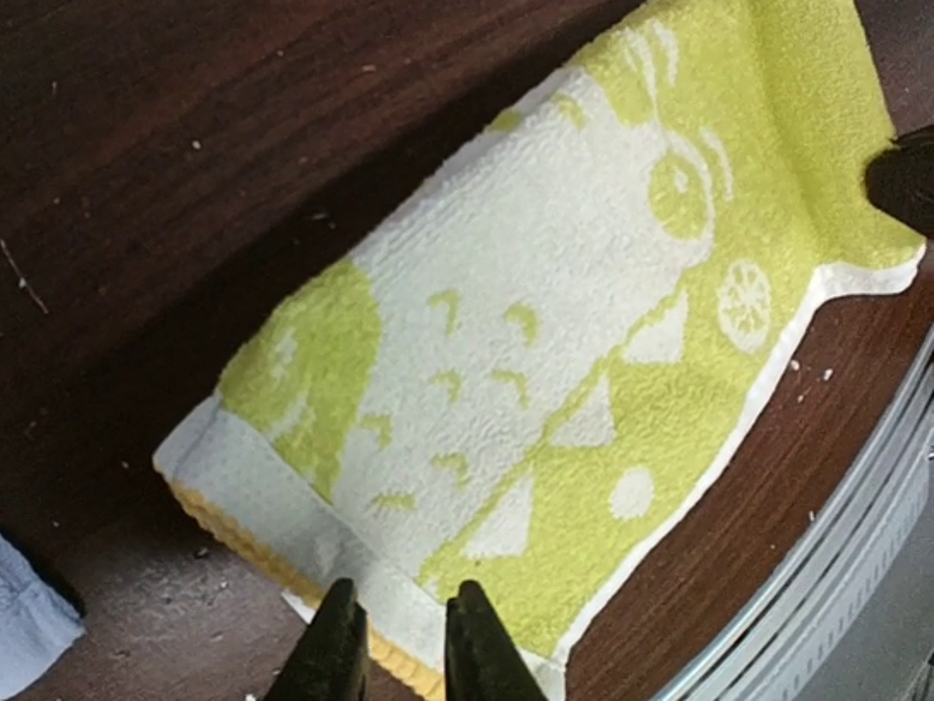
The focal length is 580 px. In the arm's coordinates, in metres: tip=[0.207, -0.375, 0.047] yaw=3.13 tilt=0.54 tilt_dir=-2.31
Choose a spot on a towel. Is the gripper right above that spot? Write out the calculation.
Towel: pixel (501, 396)
Where the gripper would land: (374, 564)
Gap right in the image: about 0.031 m
Gap up in the image: about 0.032 m
Image right, in the arm's axes = (cos(yaw), sin(yaw)) = (cos(3.13), sin(3.13)) = (-1.000, 0.012)
Image up, in the arm's axes = (-sin(yaw), cos(yaw)) = (-0.012, -1.000)
Move = gap right * image right + gap up * image up = 0.031 * (-1.000, 0.012) + 0.032 * (-0.012, -1.000) = (-0.031, -0.032) m
New position = tip + move = (0.207, -0.375) + (-0.031, -0.032) = (0.176, -0.407) m
Length of the move = sqrt((-0.031)^2 + (-0.032)^2) = 0.045 m
Lined up (within 0.02 m)? 0.045 >= 0.02, so no
